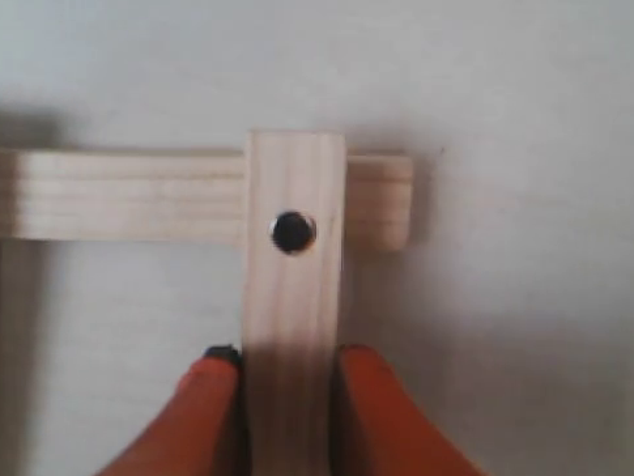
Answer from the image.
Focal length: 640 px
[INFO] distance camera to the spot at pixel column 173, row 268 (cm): 13.6
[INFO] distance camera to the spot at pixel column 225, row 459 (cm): 7.9
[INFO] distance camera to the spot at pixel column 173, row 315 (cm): 13.9
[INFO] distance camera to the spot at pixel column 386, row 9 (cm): 12.7
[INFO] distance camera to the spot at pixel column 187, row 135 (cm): 13.4
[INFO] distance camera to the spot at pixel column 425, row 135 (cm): 13.2
